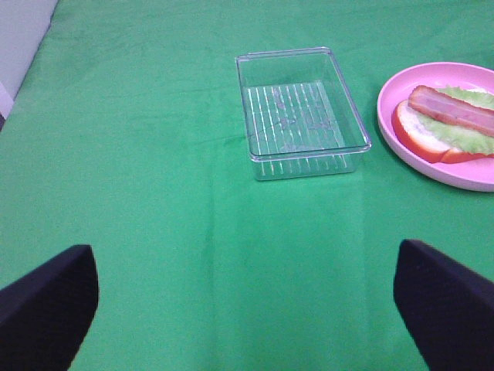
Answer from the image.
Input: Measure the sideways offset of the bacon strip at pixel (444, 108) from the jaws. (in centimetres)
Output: right: 25.0 cm
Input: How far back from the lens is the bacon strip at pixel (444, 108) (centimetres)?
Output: 47.1 cm
